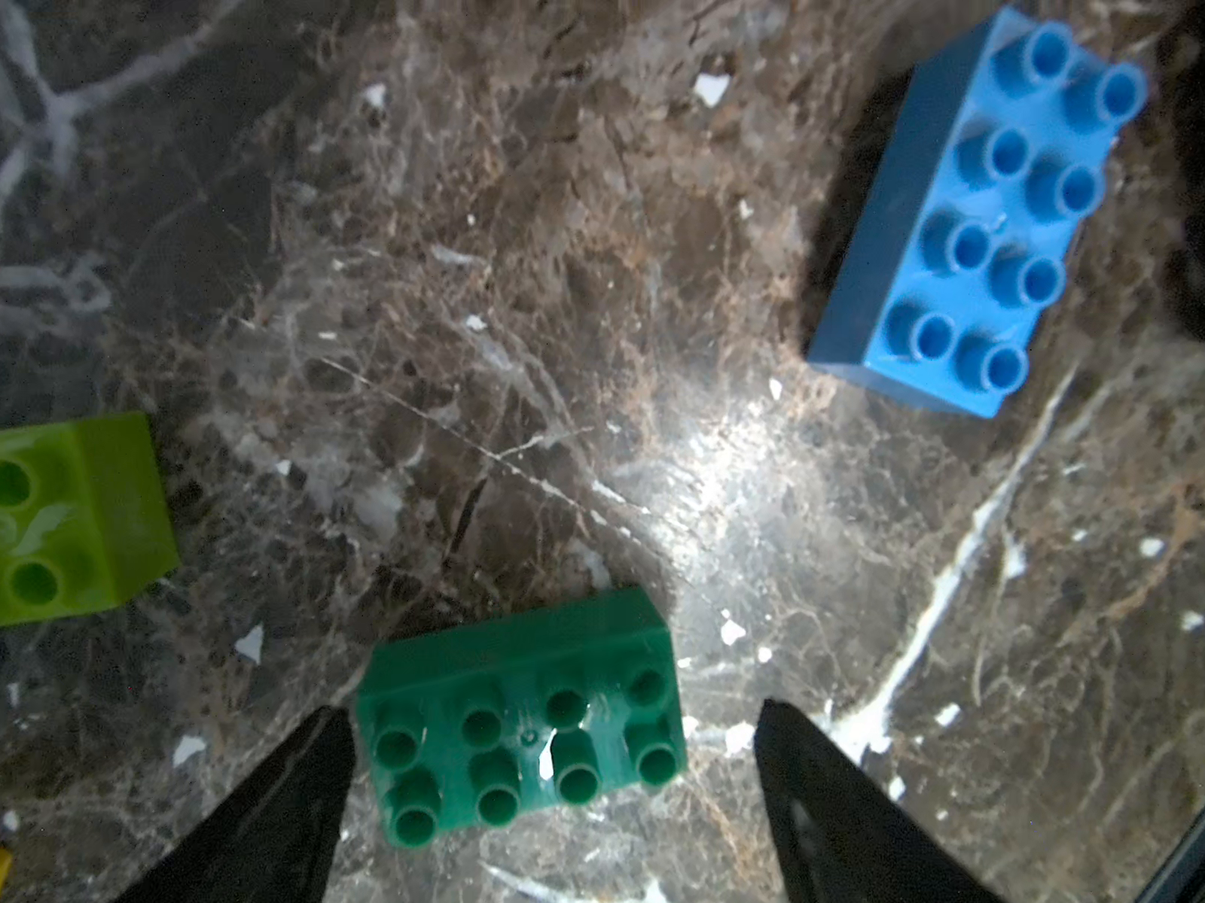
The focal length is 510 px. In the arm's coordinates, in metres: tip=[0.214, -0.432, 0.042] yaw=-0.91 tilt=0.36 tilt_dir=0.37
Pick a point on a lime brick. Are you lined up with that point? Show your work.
Lime brick: at (19, 523)
Where the gripper would land: (544, 708)
Gap right in the picture ≈ -0.088 m
Gap up in the picture ≈ 0.038 m
Picture right, in the arm's axes = (cos(yaw), sin(yaw)) = (cos(-0.91), sin(-0.91)) = (0.614, -0.790)
Picture up, in the arm's axes = (-sin(yaw), cos(yaw)) = (0.790, 0.614)
Move = gap right * picture right + gap up * picture up = -0.088 * (0.614, -0.790) + 0.038 * (0.790, 0.614) = (-0.024, 0.093) m
New position = tip + move = (0.214, -0.432) + (-0.024, 0.093) = (0.190, -0.339) m
Length of the move = sqrt((-0.024)^2 + 0.093^2) = 0.096 m
Lined up (within 0.02 m)? 0.096 >= 0.02, so no
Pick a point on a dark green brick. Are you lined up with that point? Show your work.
Dark green brick: at (520, 731)
Where the gripper would land: (544, 708)
Gap right in the picture ≈ -0.005 m
Gap up in the picture ≈ -0.005 m
Picture right, in the arm's axes = (cos(yaw), sin(yaw)) = (cos(-0.91), sin(-0.91)) = (0.614, -0.790)
Picture up, in the arm's axes = (-sin(yaw), cos(yaw)) = (0.790, 0.614)
Move = gap right * picture right + gap up * picture up = -0.005 * (0.614, -0.790) + (-0.005) * (0.790, 0.614) = (-0.007, 0.001) m
New position = tip + move = (0.214, -0.432) + (-0.007, 0.001) = (0.207, -0.431) m
Length of the move = sqrt((-0.007)^2 + 0.001^2) = 0.007 m
Lined up (within 0.02 m)? 0.007 < 0.02, so yes
